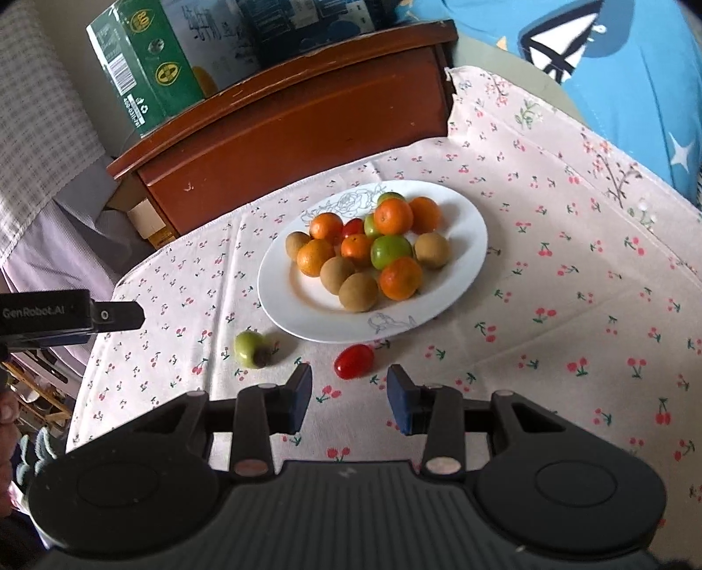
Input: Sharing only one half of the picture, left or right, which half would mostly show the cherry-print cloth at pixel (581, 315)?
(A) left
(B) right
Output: B
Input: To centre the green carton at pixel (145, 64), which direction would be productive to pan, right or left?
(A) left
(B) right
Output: A
